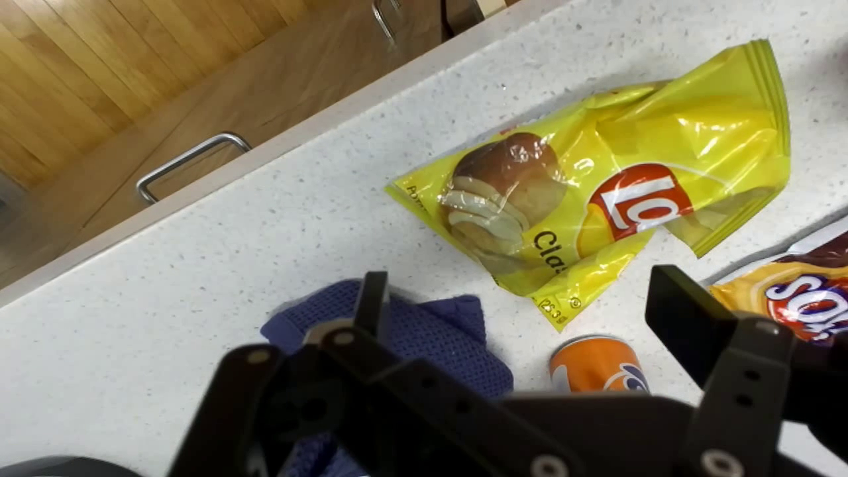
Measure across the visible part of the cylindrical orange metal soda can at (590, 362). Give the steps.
Actual span ≈ 5.4 cm
Opposite edges: (549, 363), (638, 362)
Span in the image = √((638 − 549)² + (363 − 362)²) = 89 px
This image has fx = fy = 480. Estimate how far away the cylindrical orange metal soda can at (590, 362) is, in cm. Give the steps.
Distance from the camera = focal length × actual span / span in the image = 480 × 5.4 / 89 = 29.1 cm
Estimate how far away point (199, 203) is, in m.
0.252
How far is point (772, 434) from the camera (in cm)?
7.4
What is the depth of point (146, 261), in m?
0.277
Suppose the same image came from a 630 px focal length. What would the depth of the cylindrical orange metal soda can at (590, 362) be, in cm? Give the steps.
Distance from the camera = focal length × actual span / span in the image = 630 × 5.4 / 89 = 38.2 cm
